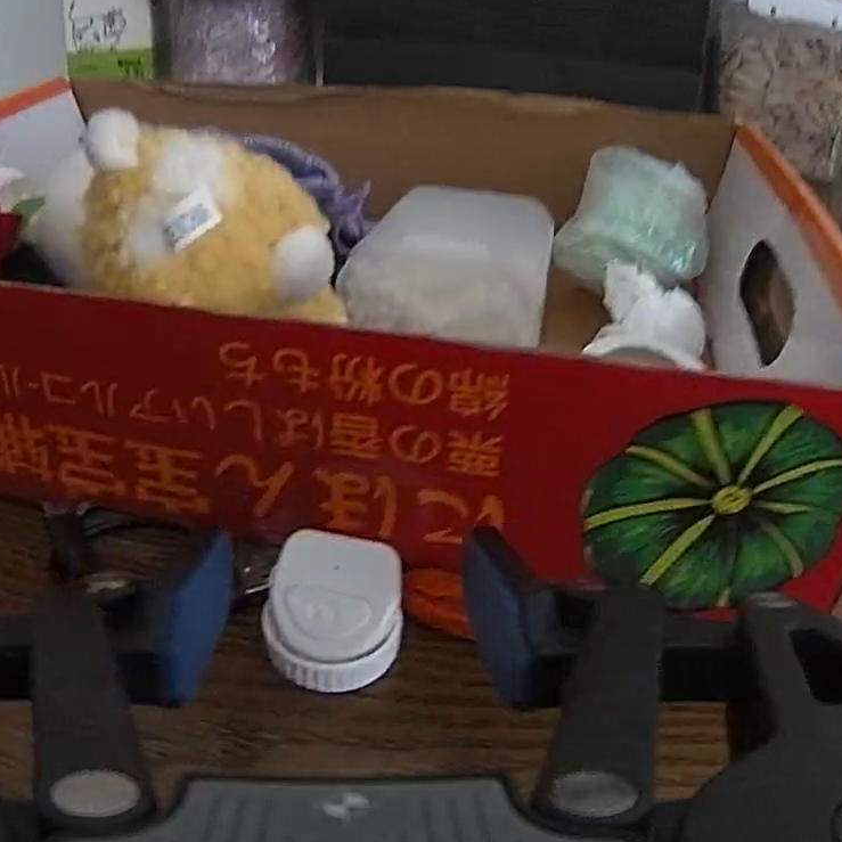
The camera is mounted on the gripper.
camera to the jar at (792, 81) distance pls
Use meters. 0.485 meters
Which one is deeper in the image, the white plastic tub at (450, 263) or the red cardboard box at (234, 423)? the white plastic tub
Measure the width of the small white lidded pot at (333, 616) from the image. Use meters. 0.029 meters
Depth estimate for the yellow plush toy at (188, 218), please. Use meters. 0.173 meters
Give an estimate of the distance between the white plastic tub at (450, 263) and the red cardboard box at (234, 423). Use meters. 0.112 meters
